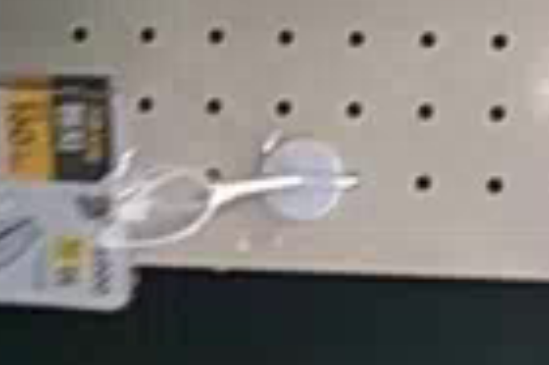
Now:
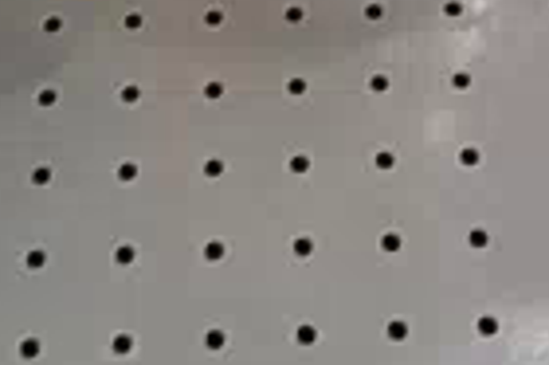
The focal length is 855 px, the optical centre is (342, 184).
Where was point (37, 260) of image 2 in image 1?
[501, 43]
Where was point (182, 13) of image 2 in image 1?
out of view
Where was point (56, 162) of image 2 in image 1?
out of view
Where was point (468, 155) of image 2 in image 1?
out of view
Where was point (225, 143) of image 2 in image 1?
out of view
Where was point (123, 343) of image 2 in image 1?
out of view
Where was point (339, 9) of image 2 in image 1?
out of view
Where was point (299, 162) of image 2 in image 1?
out of view
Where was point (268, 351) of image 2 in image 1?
out of view
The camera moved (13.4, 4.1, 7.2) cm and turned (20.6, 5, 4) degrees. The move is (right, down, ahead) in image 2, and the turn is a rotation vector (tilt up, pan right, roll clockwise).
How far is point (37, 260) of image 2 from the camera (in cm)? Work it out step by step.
Match in image 1: (501, 43)
Lens distortion: small
Corrected for the turn = (501, 43) rotated by (-20.6, -5, -4) degrees = (425, 345)
Parallax in x = 425 − 37 = 388 px
Pixels from centre = 425 − 342 = 83 px
Depth = (focal length × move right − pixels from centre × move ahead) / parallax = (855 × 13.4 − 83 × 7.2) / 388 = (11457 − 597.6) / 388 = 10859.4 / 388 = 28.0 cm
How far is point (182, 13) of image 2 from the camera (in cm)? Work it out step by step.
Match in image 1: out of view, so can't triangulate
Depth by eye ≈ 31.0 cm
